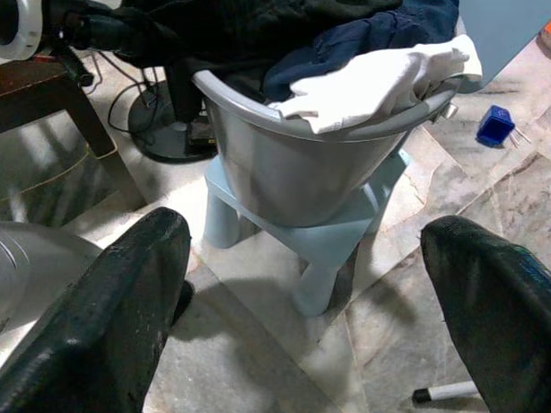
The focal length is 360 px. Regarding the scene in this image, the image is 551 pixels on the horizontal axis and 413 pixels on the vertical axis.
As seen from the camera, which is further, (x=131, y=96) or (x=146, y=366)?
(x=131, y=96)

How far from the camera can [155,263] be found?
2.94 inches

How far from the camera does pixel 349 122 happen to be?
31.3 cm

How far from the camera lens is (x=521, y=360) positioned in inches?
2.48

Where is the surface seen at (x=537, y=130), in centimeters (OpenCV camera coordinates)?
(78.6, -22.7, 106.8)

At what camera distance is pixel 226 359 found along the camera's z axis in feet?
2.53

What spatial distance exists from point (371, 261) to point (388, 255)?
45 mm

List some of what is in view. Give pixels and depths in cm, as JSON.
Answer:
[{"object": "grey basket", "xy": [289, 163], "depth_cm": 41.1}]

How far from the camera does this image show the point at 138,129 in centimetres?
99.5

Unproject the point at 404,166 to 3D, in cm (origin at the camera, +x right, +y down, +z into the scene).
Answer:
(24.2, -7.5, 67.6)

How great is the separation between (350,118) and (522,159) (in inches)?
37.91

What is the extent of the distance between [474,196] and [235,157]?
77.2cm

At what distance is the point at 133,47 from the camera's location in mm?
361

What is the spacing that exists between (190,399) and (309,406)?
0.24 metres

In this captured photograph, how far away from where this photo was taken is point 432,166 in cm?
100.4

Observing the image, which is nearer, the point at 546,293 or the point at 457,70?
the point at 546,293

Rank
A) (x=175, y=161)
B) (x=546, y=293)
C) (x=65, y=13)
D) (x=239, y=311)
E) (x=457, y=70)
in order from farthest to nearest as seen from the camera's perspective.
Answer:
(x=175, y=161)
(x=239, y=311)
(x=457, y=70)
(x=65, y=13)
(x=546, y=293)

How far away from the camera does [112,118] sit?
1.04m
